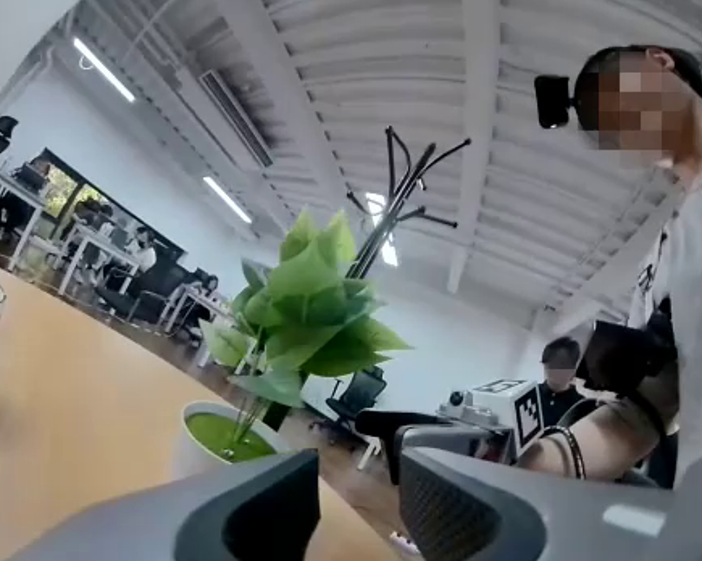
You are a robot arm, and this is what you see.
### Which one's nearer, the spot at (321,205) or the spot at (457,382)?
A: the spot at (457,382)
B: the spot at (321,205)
A

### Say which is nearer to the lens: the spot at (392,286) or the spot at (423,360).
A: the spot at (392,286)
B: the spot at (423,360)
B

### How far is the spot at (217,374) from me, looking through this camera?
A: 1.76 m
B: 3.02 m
B

